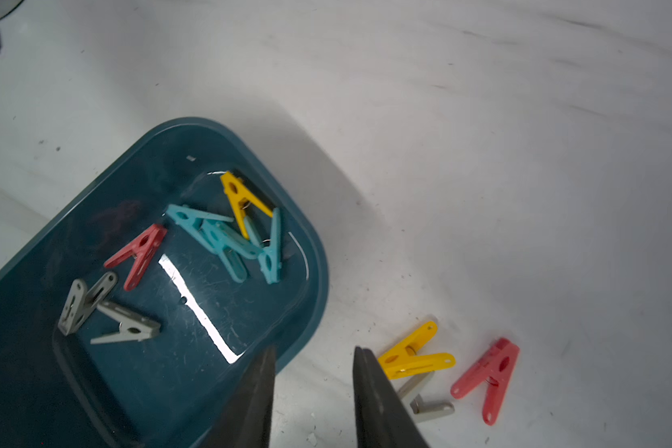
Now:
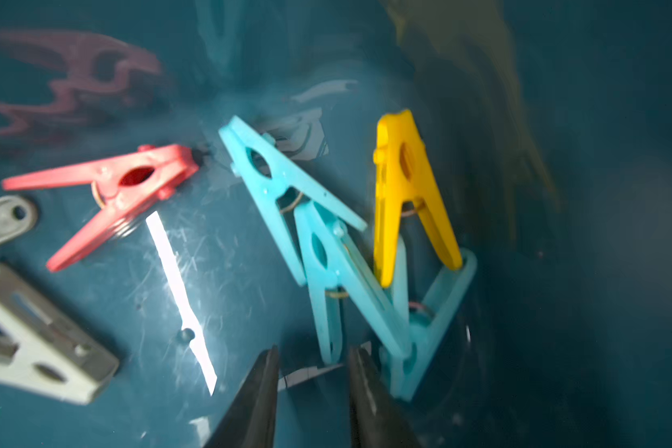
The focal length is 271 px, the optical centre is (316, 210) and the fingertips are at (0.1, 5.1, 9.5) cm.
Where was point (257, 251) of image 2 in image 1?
[198, 251]
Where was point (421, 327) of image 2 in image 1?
[267, 247]
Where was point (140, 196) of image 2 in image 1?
[146, 247]
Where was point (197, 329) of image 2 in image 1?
[188, 295]
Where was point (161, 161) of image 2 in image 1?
[150, 231]
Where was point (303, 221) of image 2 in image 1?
[205, 228]
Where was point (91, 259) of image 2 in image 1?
[139, 285]
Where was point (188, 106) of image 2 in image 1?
[156, 209]
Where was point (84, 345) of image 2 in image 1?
[144, 321]
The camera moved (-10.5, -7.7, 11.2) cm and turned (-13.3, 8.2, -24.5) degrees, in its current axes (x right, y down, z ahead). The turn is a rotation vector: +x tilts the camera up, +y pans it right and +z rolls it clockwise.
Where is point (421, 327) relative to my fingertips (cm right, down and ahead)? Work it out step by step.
Match in image 1: (267, 247)
Lens distortion: small
With the camera's turn undone = (267, 247) rotated by (13.3, -8.2, 24.5) degrees = (228, 153)
Shift in x = 228 − 421 = -193 px
Pixels from centre = 228 − 316 = -88 px
Depth = (focal length × move right − pixels from centre × move ahead) ÷ shift = (271 × (-10.5) − (-88) × 11.2) ÷ (-193) = (-2845.5 − (-985.6)) ÷ (-193) = -1859.9 ÷ (-193) = 9.6 cm
Right of the camera ≈ 3.7 cm
Down from the camera ≈ 3.9 cm
Offset = (right, down, depth) − fingertips = (3.7, 3.9, 9.6) − (0.1, 5.1, 9.5) = (3.6, -1.2, 0.1) cm
Between the fingers? maybe
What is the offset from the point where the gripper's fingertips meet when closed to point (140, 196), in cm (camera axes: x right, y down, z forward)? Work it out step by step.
Match in image 1: (146, 247)
Lens distortion: small, but non-square pixels can throw off triangulation
Depth ≈ 8.9 cm
Right of the camera = (x − centre x) × depth ÷ focal length = (140 − 316) × 8.9 ÷ 271 = -5.8 cm
Down from the camera = (y − centre y) × depth ÷ focal length = (196 − 210) × 8.9 ÷ 271 = -0.5 cm
Offset = (right, down, depth) − fingertips = (-5.8, -0.5, 8.9) − (0.1, 5.1, 9.5) = (-5.9, -5.6, -0.6) cm
Between the fingers? no
